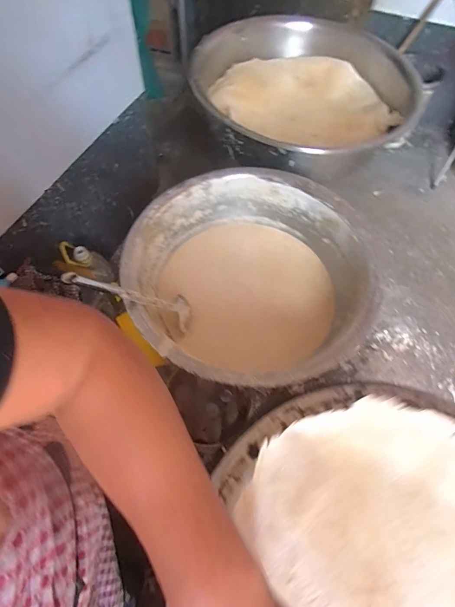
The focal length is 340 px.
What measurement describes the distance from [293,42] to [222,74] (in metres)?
0.271

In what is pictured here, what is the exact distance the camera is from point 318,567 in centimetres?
33.7

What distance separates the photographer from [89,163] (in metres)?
1.174

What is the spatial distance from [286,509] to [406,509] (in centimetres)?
18.0

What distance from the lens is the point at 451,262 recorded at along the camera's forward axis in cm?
159.5

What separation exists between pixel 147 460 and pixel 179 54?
2.328m

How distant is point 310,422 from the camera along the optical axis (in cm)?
40.1

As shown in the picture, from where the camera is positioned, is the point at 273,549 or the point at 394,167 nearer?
the point at 273,549

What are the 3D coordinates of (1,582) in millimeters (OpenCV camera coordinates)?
(-125, 154, 188)

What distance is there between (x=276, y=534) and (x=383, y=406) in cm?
22.2

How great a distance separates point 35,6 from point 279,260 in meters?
0.854

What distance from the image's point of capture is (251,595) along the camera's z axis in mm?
205

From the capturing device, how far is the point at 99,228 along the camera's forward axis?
1338 mm

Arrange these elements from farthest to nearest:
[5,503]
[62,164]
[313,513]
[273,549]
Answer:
[62,164] > [313,513] > [273,549] > [5,503]

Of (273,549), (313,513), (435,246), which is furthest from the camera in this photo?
(435,246)

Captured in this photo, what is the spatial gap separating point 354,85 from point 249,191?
2.021 feet

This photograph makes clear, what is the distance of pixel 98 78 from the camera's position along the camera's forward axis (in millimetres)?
1076

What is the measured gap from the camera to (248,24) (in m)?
1.096

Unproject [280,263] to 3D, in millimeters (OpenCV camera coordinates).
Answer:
(139, -104, 897)

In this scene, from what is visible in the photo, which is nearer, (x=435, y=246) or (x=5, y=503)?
(x=5, y=503)

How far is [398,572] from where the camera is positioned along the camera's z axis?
0.374m

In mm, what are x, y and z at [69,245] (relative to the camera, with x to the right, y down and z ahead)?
(-531, -196, 1142)

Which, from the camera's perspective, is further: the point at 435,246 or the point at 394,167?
the point at 394,167
